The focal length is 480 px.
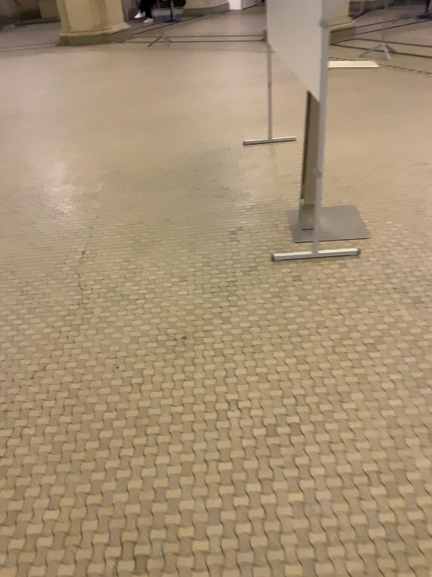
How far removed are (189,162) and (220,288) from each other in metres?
1.73

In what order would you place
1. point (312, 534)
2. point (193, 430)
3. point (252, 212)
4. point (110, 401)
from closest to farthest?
1. point (312, 534)
2. point (193, 430)
3. point (110, 401)
4. point (252, 212)

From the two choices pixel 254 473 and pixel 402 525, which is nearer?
pixel 402 525

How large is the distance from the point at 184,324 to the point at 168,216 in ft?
3.52

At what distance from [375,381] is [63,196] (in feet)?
8.26

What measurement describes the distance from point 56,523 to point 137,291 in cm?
115

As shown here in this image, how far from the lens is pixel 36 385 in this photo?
6.02ft

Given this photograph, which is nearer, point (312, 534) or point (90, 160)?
point (312, 534)

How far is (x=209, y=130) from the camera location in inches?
170

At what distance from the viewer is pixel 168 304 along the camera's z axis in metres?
2.19

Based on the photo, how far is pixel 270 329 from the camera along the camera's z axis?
1989mm

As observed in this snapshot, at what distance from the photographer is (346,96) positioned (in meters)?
4.89

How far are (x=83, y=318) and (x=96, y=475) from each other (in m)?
0.85

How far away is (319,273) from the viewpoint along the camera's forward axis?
7.54 ft

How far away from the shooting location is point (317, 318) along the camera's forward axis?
202 centimetres

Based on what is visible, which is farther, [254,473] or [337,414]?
[337,414]

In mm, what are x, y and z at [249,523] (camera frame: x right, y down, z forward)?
(96, 662, 1315)

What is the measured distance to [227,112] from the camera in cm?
478

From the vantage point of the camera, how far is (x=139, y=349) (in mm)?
1957

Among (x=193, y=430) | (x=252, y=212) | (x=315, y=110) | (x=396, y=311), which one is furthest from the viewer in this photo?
(x=252, y=212)

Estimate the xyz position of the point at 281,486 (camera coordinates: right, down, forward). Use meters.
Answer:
(0.19, 0.60, 1.40)

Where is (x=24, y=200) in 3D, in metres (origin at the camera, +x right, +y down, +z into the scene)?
(-1.34, -0.57, 3.35)

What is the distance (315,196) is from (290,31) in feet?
2.74
